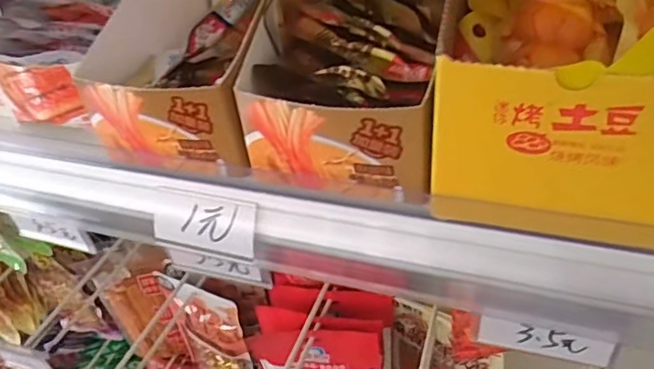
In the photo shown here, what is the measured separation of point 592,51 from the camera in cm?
25.1

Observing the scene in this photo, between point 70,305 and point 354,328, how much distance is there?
0.588 metres

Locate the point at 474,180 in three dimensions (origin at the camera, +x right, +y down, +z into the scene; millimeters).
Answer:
(72, -2, 262)

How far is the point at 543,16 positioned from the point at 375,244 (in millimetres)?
142

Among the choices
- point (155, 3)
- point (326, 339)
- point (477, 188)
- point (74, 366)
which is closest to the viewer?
point (477, 188)

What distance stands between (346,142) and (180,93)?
95 millimetres

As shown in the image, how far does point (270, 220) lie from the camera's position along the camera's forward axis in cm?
31.9

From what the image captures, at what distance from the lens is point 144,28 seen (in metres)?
0.367

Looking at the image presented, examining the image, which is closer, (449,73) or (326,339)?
(449,73)

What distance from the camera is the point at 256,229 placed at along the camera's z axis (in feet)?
1.056

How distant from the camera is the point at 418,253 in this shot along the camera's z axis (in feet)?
0.953

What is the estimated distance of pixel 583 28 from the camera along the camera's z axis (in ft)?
0.816

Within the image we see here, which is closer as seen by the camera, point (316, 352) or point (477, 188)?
point (477, 188)

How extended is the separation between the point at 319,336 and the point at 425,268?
1.435 feet

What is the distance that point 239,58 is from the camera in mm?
290

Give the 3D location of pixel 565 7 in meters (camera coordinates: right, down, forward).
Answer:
(0.110, -0.082, 0.249)

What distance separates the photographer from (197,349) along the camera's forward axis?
0.895 m

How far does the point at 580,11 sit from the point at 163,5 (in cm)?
27.3

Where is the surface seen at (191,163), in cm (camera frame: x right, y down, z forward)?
(-8.1, -1.3, 32.4)

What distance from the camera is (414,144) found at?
0.864ft

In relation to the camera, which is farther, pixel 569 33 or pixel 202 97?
pixel 202 97

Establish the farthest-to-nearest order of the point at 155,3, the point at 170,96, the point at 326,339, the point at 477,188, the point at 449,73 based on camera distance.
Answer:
the point at 326,339, the point at 155,3, the point at 170,96, the point at 477,188, the point at 449,73

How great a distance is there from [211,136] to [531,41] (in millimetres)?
175
